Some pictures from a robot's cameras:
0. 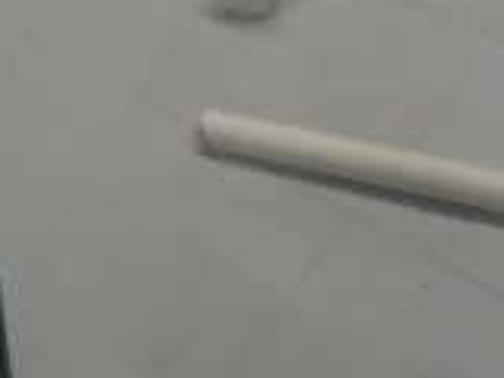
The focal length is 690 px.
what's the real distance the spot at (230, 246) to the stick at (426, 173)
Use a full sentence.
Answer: The 3D distance between the spot at (230, 246) and the stick at (426, 173) comes to 2.6 inches.
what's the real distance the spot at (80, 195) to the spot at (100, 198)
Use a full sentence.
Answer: The vector from the spot at (80, 195) to the spot at (100, 198) has a length of 0.3 inches.
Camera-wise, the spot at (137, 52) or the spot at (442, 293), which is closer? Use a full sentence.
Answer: In the depth comparison of the spot at (137, 52) and the spot at (442, 293), the closer one is the spot at (442, 293).
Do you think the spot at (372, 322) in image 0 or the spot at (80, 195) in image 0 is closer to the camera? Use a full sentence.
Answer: Comparing how far the spot at (372, 322) in image 0 and the spot at (80, 195) in image 0 are from the camera, the nearer is the spot at (372, 322) in image 0.
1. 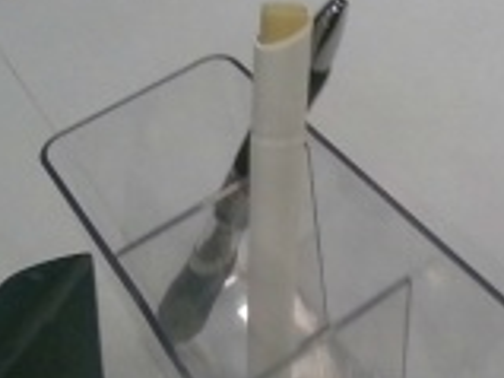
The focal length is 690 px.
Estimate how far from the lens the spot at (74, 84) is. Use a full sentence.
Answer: The range from the camera to the spot at (74, 84) is 14.7 inches.
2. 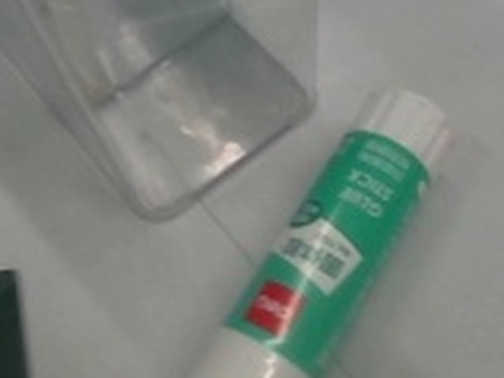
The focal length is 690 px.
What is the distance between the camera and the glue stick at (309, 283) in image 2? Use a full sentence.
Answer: The picture puts the glue stick at (309, 283) in image 2 at a depth of 5.7 inches.
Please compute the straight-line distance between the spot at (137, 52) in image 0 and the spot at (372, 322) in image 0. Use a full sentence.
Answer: The straight-line distance between the spot at (137, 52) in image 0 and the spot at (372, 322) in image 0 is 5.8 inches.
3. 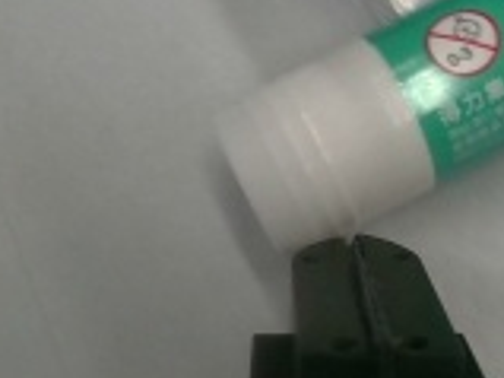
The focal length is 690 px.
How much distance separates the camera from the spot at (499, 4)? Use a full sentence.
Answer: The camera is separated from the spot at (499, 4) by 4.2 inches.
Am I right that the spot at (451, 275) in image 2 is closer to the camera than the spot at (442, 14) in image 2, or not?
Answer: yes
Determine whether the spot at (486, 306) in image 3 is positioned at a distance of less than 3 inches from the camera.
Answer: no
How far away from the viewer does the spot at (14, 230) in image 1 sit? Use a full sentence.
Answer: In camera coordinates, the spot at (14, 230) in image 1 has a depth of 12.2 inches.
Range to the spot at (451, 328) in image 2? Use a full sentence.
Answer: The camera sees the spot at (451, 328) in image 2 at a depth of 6.4 inches.
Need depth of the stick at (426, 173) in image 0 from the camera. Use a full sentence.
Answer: The distance from the camera to the stick at (426, 173) in image 0 comes out to 8.5 inches.
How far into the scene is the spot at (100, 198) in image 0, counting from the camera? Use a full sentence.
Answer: The depth at the spot at (100, 198) in image 0 is 9.6 inches.
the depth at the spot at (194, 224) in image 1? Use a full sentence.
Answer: Looking through the camera, the spot at (194, 224) in image 1 is about 7.0 inches away.
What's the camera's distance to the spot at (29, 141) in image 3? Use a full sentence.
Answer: By my estimate, the spot at (29, 141) in image 3 is 5.2 inches from the camera.
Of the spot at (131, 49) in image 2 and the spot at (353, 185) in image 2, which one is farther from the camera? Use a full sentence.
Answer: Between the spot at (353, 185) in image 2 and the spot at (131, 49) in image 2, the object deeper in the scene is the spot at (353, 185) in image 2.
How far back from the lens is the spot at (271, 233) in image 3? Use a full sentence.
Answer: The depth of the spot at (271, 233) in image 3 is 4.5 inches.
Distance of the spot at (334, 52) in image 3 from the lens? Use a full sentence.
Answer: Looking through the camera, the spot at (334, 52) in image 3 is about 4.6 inches away.
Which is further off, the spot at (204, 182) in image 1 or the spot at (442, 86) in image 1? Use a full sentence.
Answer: Checking the spot at (204, 182) in image 1 against the spot at (442, 86) in image 1, the farther from the camera turns out to be the spot at (442, 86) in image 1.
